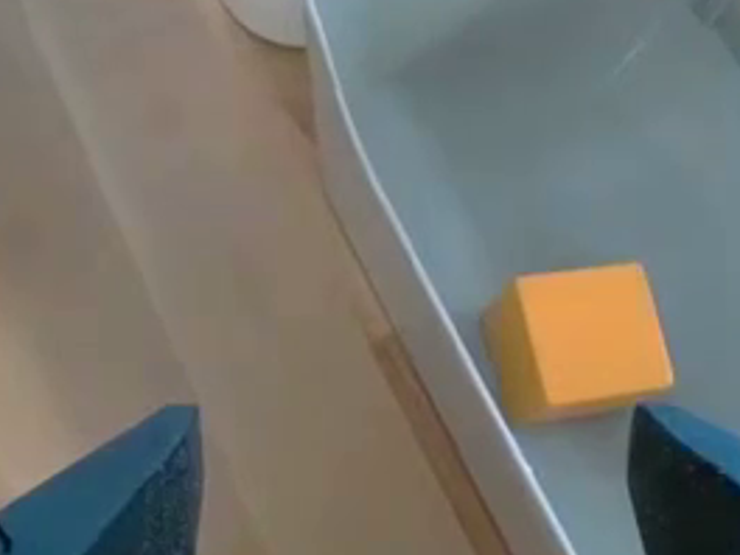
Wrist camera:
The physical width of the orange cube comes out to 3.9 cm.
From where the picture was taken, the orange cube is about 20.2 cm away.
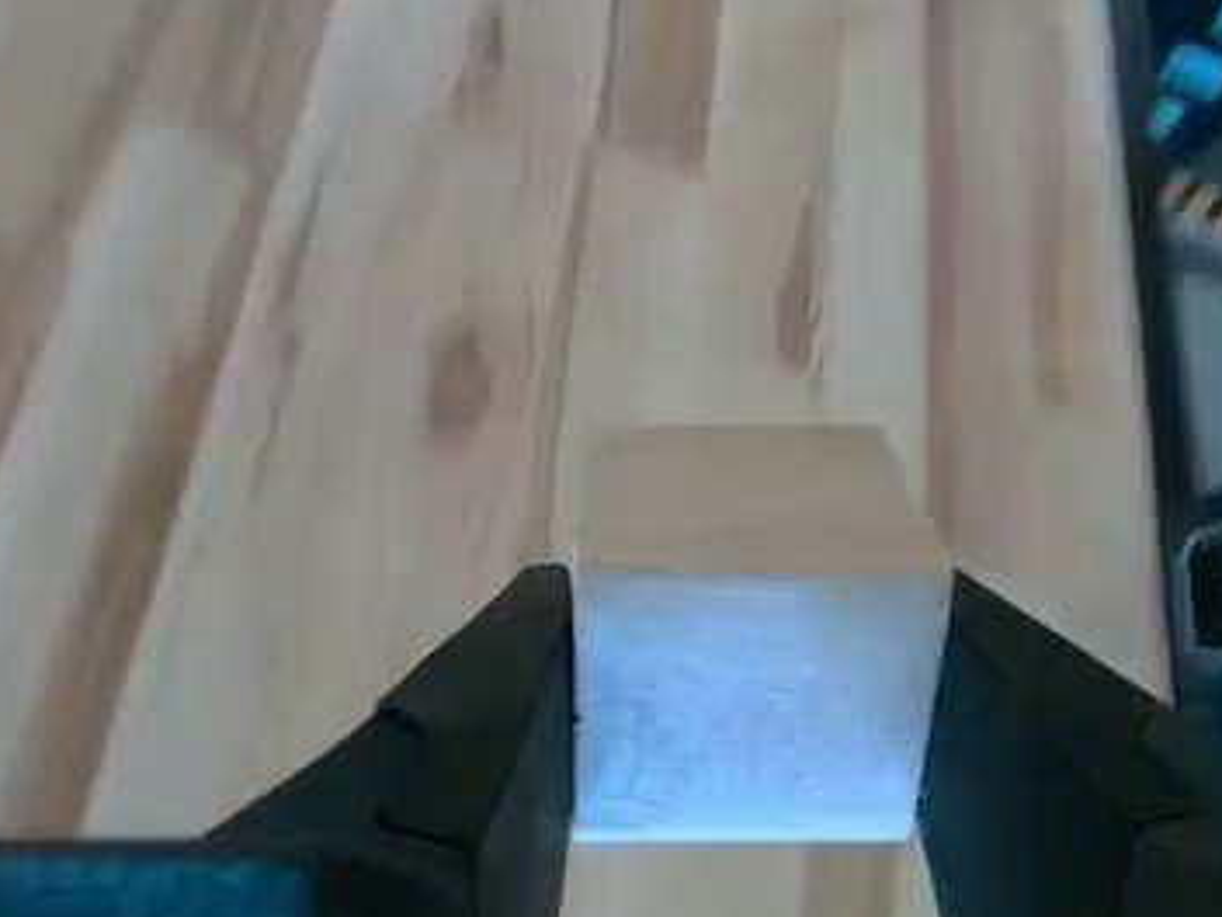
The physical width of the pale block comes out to 3.0 cm.
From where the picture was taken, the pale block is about 9.2 cm away.
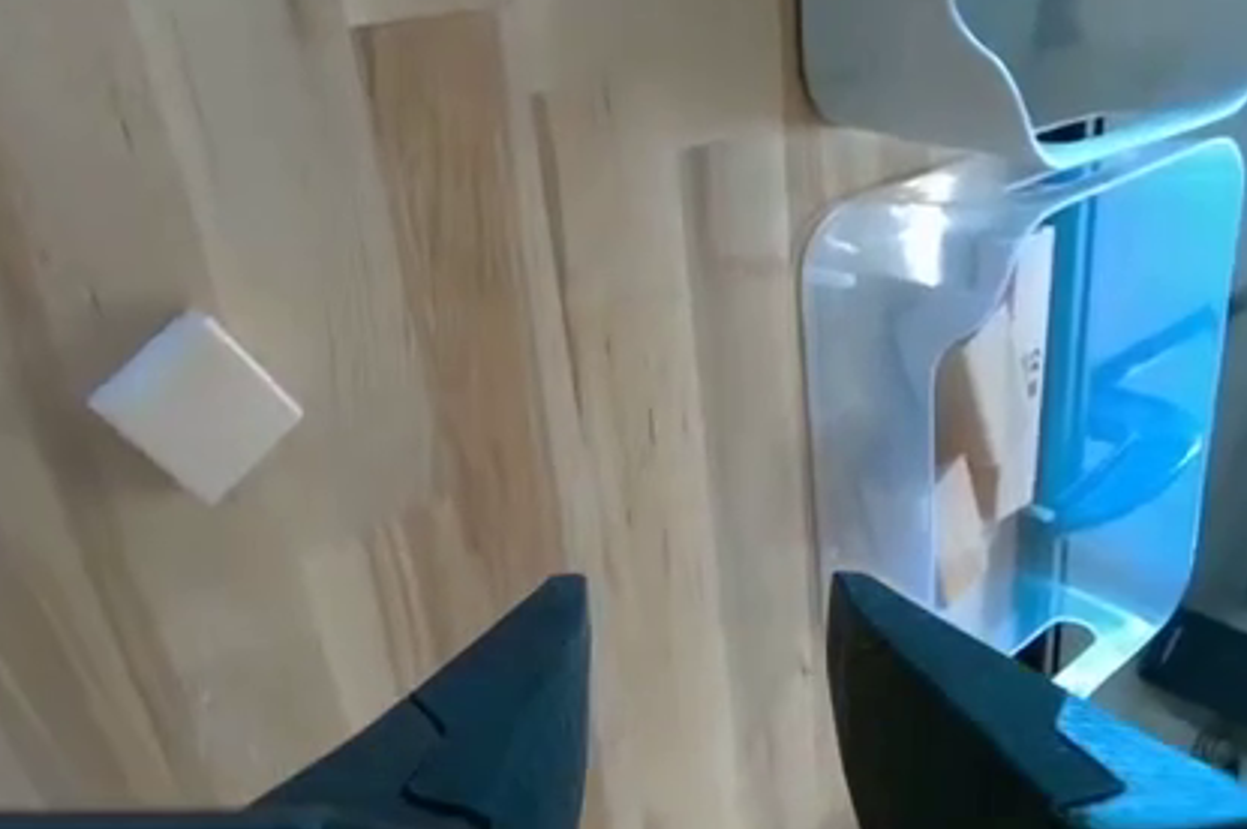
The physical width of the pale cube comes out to 3.4 cm.
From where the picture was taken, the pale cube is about 21.0 cm away.
